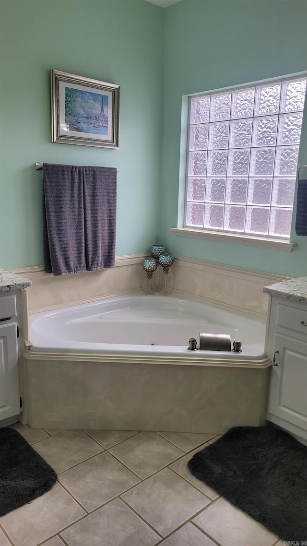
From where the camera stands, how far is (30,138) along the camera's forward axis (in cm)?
270

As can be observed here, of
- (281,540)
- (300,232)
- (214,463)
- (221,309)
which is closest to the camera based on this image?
(281,540)

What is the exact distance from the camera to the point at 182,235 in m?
3.42

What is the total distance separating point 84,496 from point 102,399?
53 centimetres

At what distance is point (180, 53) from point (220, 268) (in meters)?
1.69

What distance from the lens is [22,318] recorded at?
2262 mm

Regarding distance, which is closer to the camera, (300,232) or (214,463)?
(214,463)

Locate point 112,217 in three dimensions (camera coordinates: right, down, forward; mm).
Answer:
(-317, -427, 3164)

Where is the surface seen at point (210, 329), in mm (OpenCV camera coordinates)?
(411, 408, 2969)

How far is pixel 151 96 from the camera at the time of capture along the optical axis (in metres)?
3.34

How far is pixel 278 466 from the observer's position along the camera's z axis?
2.02 m

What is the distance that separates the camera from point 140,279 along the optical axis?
355 centimetres

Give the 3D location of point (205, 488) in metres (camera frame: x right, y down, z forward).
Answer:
(0.24, 1.00, 1.91)

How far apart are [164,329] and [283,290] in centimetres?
111

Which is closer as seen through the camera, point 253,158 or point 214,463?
point 214,463

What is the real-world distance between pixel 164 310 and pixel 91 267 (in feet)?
2.19

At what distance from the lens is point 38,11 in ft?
8.51

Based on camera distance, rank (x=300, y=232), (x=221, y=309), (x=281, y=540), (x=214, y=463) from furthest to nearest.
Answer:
(x=221, y=309) → (x=300, y=232) → (x=214, y=463) → (x=281, y=540)

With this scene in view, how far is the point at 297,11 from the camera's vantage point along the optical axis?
96.5 inches

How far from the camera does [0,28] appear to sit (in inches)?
96.7

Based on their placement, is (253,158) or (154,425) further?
(253,158)

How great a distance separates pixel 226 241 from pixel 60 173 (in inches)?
50.0

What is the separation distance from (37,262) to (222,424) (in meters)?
1.62
